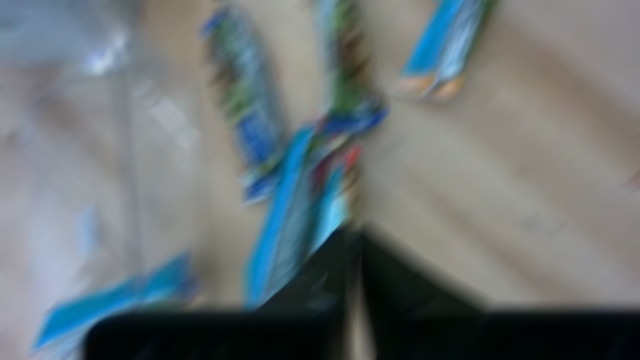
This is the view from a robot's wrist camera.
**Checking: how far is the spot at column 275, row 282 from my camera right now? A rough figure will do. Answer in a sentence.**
The spot at column 275, row 282 has a depth from the camera of 194 mm.

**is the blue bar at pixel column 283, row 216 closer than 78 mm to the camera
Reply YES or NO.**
NO

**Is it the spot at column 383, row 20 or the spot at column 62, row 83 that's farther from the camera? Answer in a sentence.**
Of the spot at column 383, row 20 and the spot at column 62, row 83, the one sitting further away is the spot at column 62, row 83.

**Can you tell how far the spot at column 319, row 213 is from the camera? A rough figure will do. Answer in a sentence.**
The z-distance from the camera to the spot at column 319, row 213 is 198 mm.

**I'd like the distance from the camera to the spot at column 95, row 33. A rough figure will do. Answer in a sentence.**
The depth of the spot at column 95, row 33 is 218 mm.

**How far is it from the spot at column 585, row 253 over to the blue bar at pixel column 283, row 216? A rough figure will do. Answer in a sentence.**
The distance of the spot at column 585, row 253 from the blue bar at pixel column 283, row 216 is about 183 mm.

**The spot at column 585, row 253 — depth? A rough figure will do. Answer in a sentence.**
The spot at column 585, row 253 appears at a camera distance of 193 mm.

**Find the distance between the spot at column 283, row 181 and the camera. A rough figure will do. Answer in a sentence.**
From the lens, the spot at column 283, row 181 is about 193 mm away.

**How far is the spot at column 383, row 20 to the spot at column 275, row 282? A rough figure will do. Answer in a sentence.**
The estimated distance from the spot at column 275, row 282 to the spot at column 383, row 20 is 182 mm.

